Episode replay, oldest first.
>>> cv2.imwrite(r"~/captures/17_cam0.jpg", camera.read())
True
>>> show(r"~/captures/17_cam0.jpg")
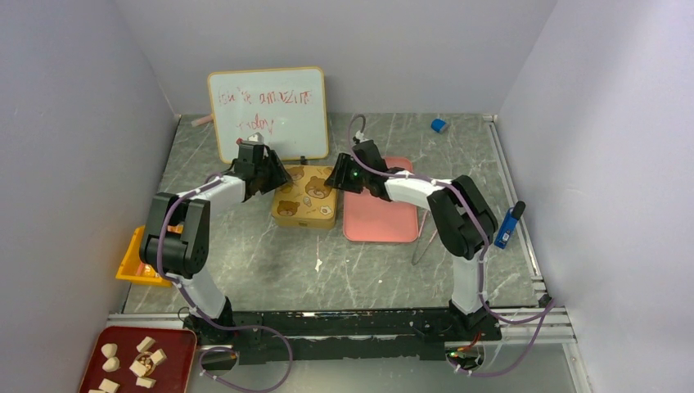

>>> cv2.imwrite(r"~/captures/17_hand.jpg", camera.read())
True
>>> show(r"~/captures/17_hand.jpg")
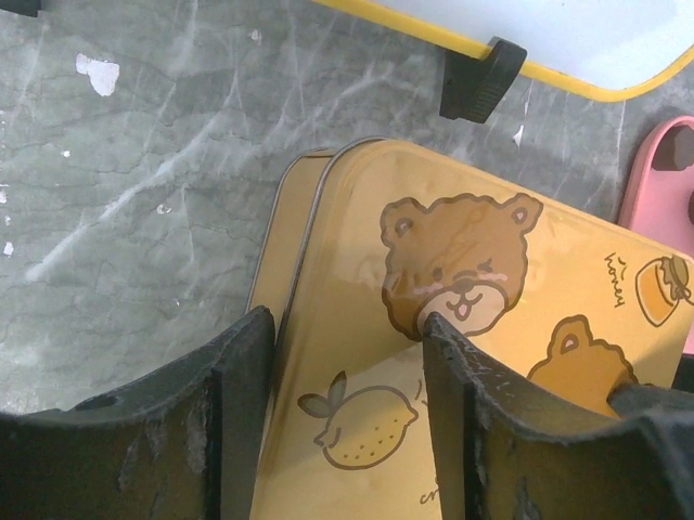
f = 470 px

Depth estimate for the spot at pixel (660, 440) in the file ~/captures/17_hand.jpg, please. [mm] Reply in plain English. The photo places the spot at pixel (660, 440) in the file ~/captures/17_hand.jpg at a depth of 34 mm.
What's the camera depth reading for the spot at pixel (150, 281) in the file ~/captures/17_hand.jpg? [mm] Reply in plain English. The spot at pixel (150, 281) in the file ~/captures/17_hand.jpg lies at roughly 169 mm from the camera.
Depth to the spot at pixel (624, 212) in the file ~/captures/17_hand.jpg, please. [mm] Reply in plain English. Along the camera's viewing axis, the spot at pixel (624, 212) in the file ~/captures/17_hand.jpg is 270 mm out.
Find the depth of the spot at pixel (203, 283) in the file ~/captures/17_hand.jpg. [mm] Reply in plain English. The depth of the spot at pixel (203, 283) in the file ~/captures/17_hand.jpg is 177 mm.
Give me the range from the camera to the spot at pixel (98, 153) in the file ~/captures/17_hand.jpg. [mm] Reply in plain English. The spot at pixel (98, 153) in the file ~/captures/17_hand.jpg sits 156 mm from the camera.
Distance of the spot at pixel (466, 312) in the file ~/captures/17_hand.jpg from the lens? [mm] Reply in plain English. The range from the camera to the spot at pixel (466, 312) in the file ~/captures/17_hand.jpg is 154 mm.
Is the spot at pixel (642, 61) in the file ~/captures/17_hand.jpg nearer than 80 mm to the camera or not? no
